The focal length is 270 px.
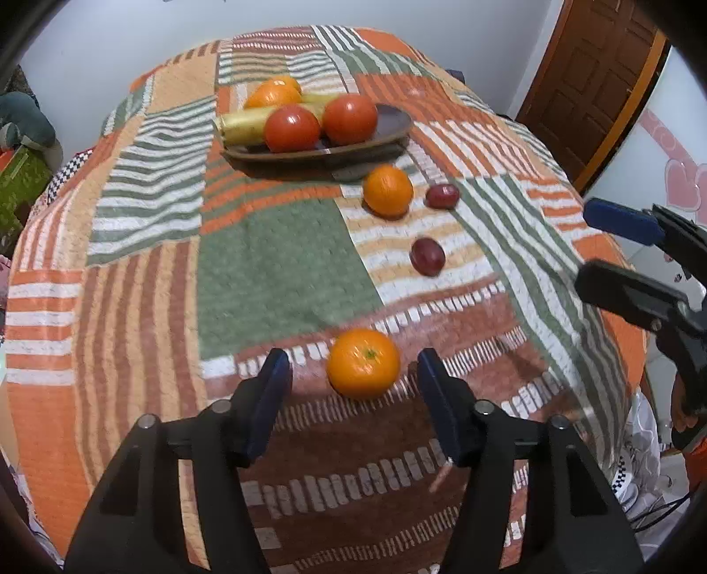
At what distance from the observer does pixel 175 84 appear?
0.914 ft

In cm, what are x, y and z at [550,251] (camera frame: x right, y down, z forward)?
(16.4, -2.8, 18.2)

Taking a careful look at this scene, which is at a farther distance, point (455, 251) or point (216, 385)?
point (455, 251)

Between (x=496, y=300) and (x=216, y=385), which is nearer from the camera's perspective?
(x=216, y=385)

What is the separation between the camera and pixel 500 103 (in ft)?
5.077

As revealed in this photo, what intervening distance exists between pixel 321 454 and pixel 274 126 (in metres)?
0.221

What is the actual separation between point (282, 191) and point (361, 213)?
6.6cm

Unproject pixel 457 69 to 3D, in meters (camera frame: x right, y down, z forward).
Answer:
(0.642, -1.345, 1.209)

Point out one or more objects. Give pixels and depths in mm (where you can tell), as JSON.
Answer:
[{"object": "wooden door", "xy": [597, 88]}, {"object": "orange", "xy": [363, 363], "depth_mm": 114}, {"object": "cloth-covered table", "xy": [283, 265], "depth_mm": 167}]

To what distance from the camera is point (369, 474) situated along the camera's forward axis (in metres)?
0.104

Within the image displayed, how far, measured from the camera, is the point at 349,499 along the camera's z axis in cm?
9.5

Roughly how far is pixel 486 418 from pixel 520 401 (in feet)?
0.247

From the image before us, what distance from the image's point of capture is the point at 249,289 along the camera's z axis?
0.158 metres

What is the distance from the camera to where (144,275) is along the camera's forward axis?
154 millimetres

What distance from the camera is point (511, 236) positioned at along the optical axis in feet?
0.619

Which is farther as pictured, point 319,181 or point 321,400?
point 319,181

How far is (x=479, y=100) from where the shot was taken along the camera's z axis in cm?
43.2

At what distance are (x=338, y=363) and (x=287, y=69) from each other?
46.7cm
